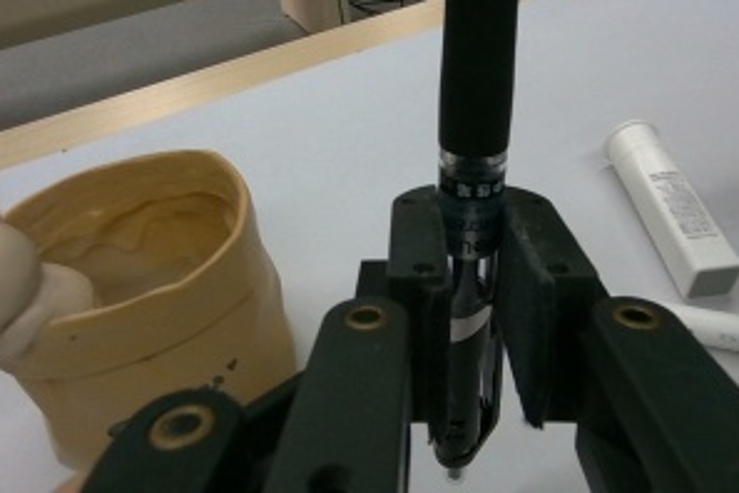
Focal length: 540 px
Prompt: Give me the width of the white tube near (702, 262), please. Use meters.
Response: The white tube near (702, 262): about 0.023 m.

